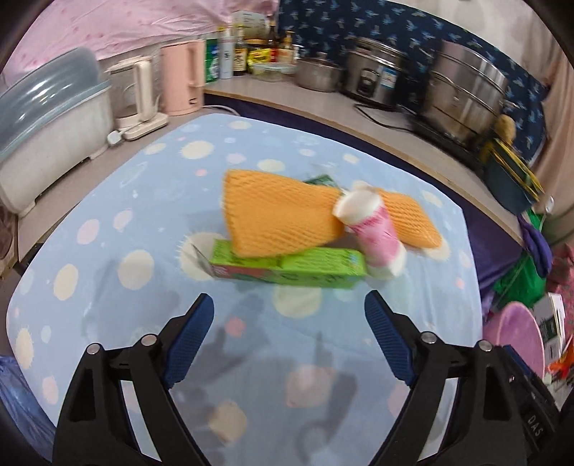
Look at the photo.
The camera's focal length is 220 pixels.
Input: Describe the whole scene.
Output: A gripper with two dark fingers reaches toward a small pile of things on a table in a cluttered kitchen-like room. Behind the table, a long counter holds metal pots, bottles and other kitchenware.
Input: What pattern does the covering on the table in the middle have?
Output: Polka dots
Input: Depth of the point at <373, 229> from the viewer? Use a full sentence.
Output: The range from the camera to the point at <373, 229> is 7.9 inches.
Input: Calculate the distance from the point at <373, 229> to the green carton at <305, 269>. Use a full sentence.
Output: Between the point at <373, 229> and the green carton at <305, 269>, the distance is 3.0 inches.
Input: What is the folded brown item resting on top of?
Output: The folded brown item is resting on a green box-like object.
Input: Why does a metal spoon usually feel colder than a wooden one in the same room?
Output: Metal conducts heat away from your hand faster than wood does.
